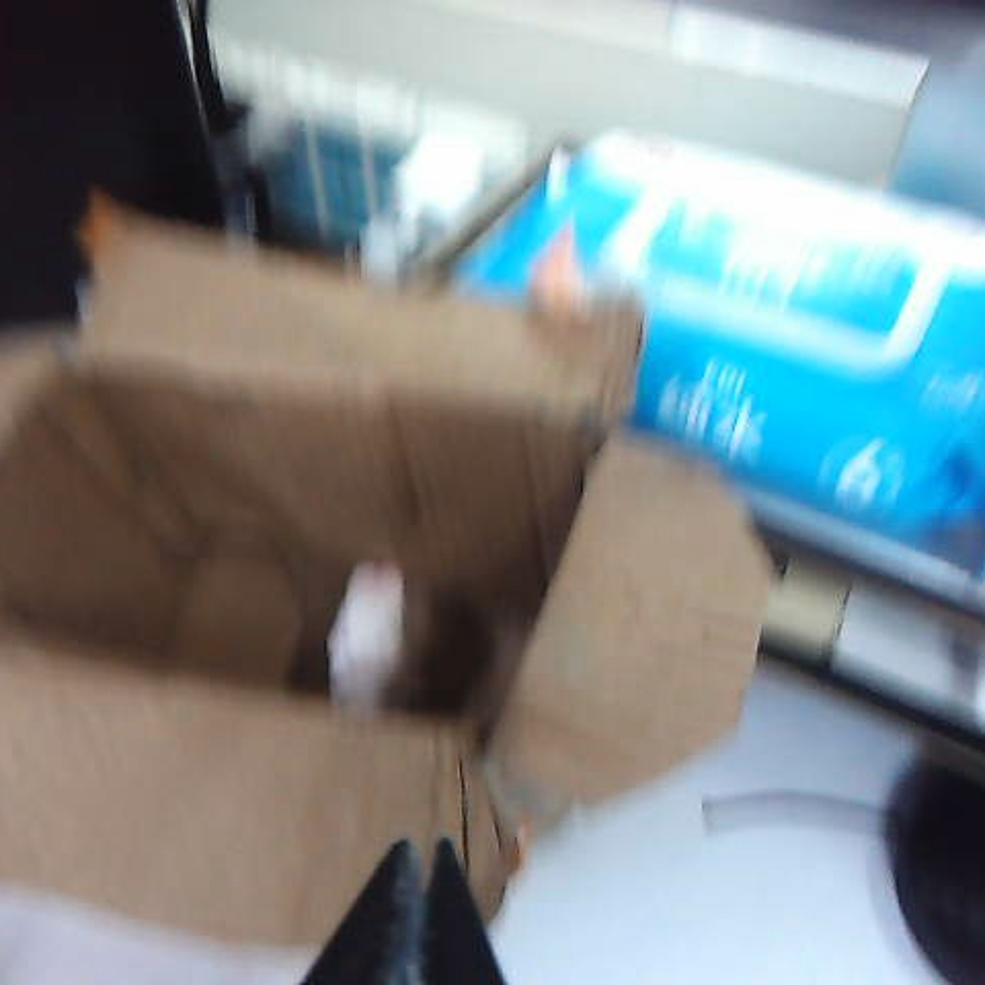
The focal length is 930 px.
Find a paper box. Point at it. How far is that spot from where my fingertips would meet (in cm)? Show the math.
Where the fingertips would meet: at (429, 852), depth ~ 9.6 cm
Paper box: at (120, 532), depth ~ 36.5 cm
Ahead = object depth - fingertip depth = 36.5 - 9.6 = 26.9 cm
Right of the fingertips ~ -14.6 cm
Down from the fingertips ~ -2.0 cm
Straight-line distance = sqrt(ahead**2 + right**2 + down**2) = sqrt(26.9**2 + (-14.6)**2 + (-2.0)**2) = 30.7 cm
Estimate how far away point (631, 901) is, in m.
0.35
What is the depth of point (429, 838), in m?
0.23
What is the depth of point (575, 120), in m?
0.51
